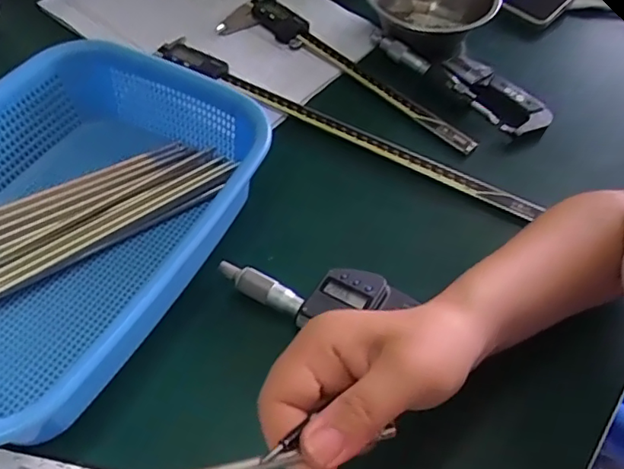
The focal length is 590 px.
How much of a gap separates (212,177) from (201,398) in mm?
166

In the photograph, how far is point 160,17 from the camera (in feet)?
1.900

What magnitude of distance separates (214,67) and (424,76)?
0.191 meters

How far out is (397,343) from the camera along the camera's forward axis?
0.246 metres

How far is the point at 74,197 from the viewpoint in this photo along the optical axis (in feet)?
1.412

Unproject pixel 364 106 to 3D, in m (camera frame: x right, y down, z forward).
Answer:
(0.046, -0.114, 0.522)

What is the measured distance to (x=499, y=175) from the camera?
1.566 feet

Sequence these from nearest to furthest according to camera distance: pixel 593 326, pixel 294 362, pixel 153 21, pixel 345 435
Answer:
pixel 345 435 → pixel 294 362 → pixel 593 326 → pixel 153 21

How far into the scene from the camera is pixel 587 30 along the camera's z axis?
579 mm

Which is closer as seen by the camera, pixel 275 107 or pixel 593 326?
pixel 593 326

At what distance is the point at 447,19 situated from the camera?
0.562 meters

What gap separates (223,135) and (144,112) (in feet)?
0.242

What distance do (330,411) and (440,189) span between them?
0.282m

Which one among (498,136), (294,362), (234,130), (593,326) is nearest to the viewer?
(294,362)

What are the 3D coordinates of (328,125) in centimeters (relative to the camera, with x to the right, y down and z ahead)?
(1.4, -9.4, 50.8)

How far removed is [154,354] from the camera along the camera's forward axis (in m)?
0.413

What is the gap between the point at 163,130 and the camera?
0.486m

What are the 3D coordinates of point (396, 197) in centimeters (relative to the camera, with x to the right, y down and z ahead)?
(7.1, -3.1, 49.4)

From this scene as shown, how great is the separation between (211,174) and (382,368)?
267 mm

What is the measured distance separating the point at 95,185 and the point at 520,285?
1.012 feet

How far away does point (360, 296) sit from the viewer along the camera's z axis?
15.67 inches

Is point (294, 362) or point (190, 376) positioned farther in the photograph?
point (190, 376)

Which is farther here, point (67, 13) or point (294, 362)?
point (67, 13)
